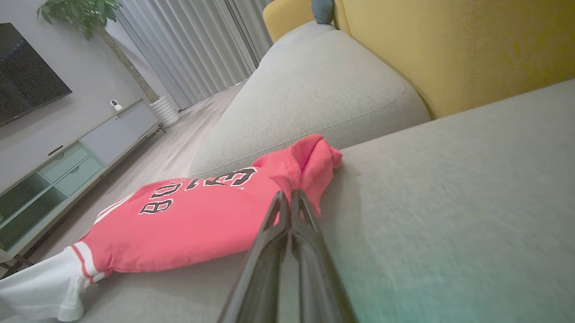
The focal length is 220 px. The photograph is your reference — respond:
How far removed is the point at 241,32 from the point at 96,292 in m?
3.599

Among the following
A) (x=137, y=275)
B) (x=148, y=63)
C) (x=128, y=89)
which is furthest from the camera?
(x=148, y=63)

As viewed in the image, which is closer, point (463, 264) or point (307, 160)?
point (463, 264)

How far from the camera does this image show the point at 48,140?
1.959 m

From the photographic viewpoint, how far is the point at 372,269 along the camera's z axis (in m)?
0.135

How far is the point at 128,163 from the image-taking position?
2520 millimetres

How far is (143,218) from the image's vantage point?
0.832ft

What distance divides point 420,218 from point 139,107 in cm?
320.2

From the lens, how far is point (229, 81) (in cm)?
350.9

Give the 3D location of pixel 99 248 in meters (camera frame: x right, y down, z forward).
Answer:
(-0.205, 0.075, 0.234)

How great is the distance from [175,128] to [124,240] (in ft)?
10.031

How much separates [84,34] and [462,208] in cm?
386.3

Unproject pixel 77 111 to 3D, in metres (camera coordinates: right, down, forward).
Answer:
(-2.232, -0.717, 2.258)

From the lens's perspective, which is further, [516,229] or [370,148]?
[370,148]

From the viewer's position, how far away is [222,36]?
311.3 cm

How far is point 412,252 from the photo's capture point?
13.3cm

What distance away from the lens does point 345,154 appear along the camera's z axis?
0.856ft

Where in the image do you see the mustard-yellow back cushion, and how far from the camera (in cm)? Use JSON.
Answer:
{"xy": [449, 44], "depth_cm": 30.7}
